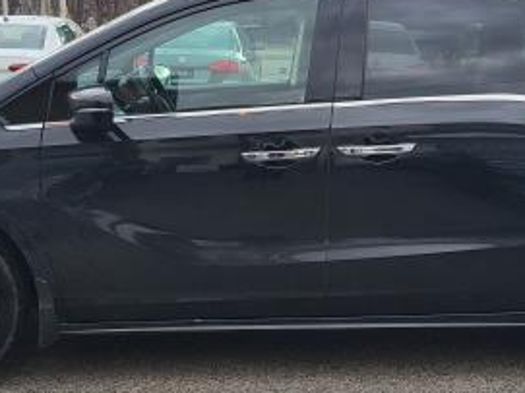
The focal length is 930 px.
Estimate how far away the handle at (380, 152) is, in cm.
360.6
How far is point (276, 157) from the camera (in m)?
3.52
